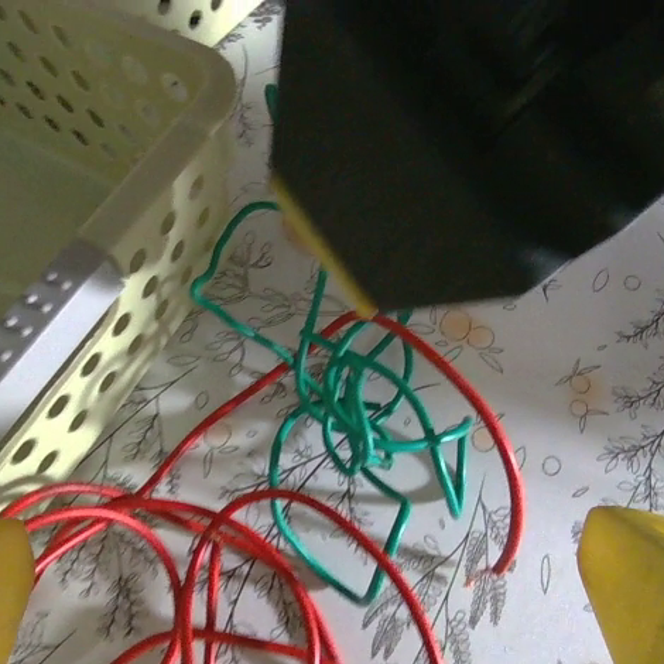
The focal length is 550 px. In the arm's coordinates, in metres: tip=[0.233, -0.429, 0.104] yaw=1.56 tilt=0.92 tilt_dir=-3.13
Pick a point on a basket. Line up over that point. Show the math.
Basket: at (36, 149)
Where the gripper would land: (313, 574)
Offset right in the image ~ -0.115 m
Offset up in the image ~ 0.170 m
Image right, in the arm's axes = (cos(yaw), sin(yaw)) = (cos(1.56), sin(1.56)) = (0.011, 1.000)
Image up, in the arm's axes = (-sin(yaw), cos(yaw)) = (-1.000, 0.011)
Move = offset right * image right + offset up * image up = -0.115 * (0.011, 1.000) + 0.170 * (-1.000, 0.011) = (-0.171, -0.113) m
Target = tip + move = (0.233, -0.429) + (-0.171, -0.113) = (0.062, -0.542) m
Length of the move = sqrt((-0.171)**2 + (-0.113)**2) = 0.205 m
Lined up before the move (within 0.02 m)? 0.205 >= 0.02, so no
